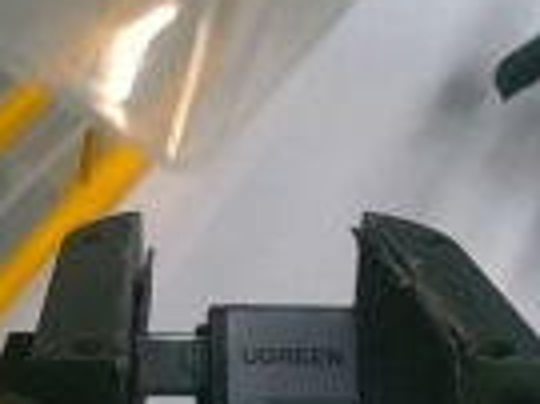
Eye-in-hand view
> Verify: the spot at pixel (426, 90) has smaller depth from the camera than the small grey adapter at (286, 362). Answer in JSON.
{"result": false}
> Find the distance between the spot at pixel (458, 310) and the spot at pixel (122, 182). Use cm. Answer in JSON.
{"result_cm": 32}
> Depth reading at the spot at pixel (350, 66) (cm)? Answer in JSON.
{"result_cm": 50}
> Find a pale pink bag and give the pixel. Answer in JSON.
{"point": null}
